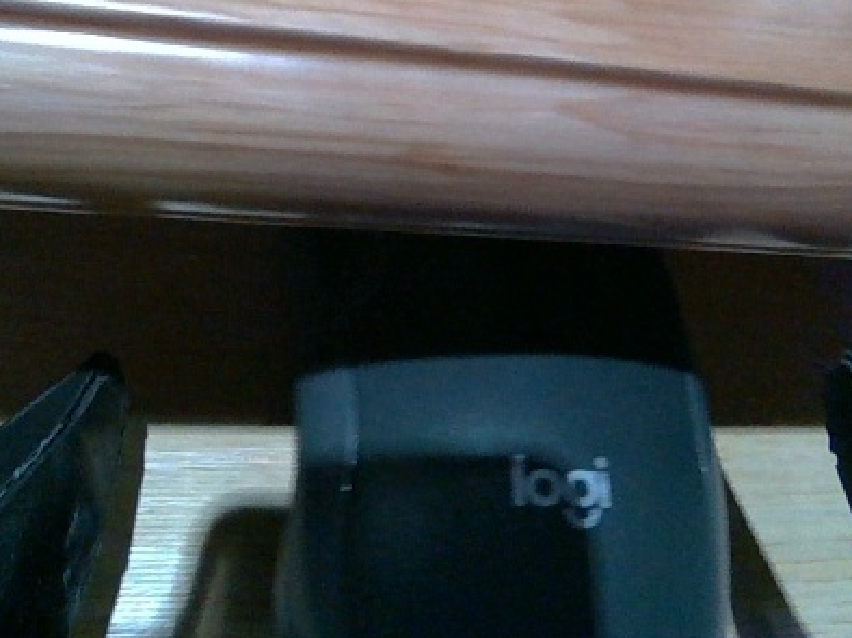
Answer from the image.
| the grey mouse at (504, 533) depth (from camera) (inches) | 3.5 |
